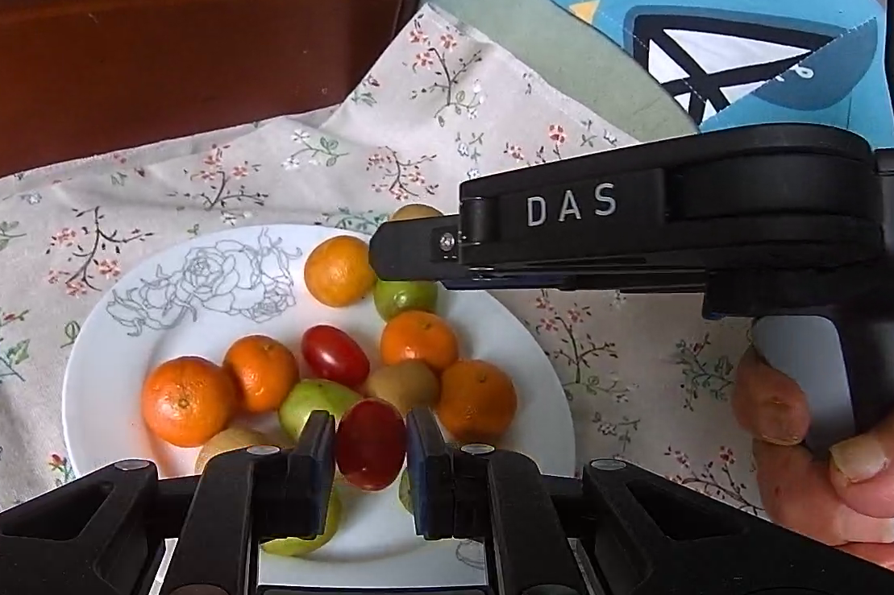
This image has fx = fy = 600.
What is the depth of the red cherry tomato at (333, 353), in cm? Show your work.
True span: about 2.8 cm
Edges: (301, 344), (369, 365)
Span in the image = sqrt((369 - 301)^2 + (365 - 344)^2) = 71 px
Depth = focal length * true span / span in the image = 600 * 2.8 / 71 = 23.7 cm
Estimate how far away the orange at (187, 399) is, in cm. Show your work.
True span: about 3.0 cm
Edges: (161, 364), (213, 435)
Span in the image = sqrt((213 - 161)^2 + (435 - 364)^2) = 88 px
Depth = focal length * true span / span in the image = 600 * 3.0 / 88 = 20.5 cm
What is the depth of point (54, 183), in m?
0.295
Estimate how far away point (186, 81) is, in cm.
33.1
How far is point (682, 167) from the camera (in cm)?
8.7
